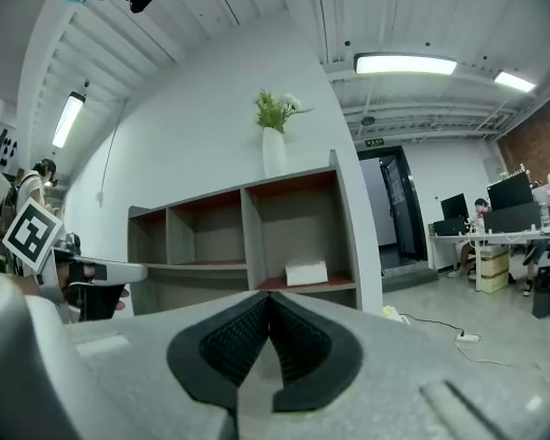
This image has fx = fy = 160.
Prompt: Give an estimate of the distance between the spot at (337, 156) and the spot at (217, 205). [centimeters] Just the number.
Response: 45.5

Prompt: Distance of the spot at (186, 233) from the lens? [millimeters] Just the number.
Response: 573

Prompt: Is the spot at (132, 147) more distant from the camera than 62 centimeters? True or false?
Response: true

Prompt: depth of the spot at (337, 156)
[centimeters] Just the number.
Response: 48.7

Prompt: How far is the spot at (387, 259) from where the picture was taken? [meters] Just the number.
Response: 3.222

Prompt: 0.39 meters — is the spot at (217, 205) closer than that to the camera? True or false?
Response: false

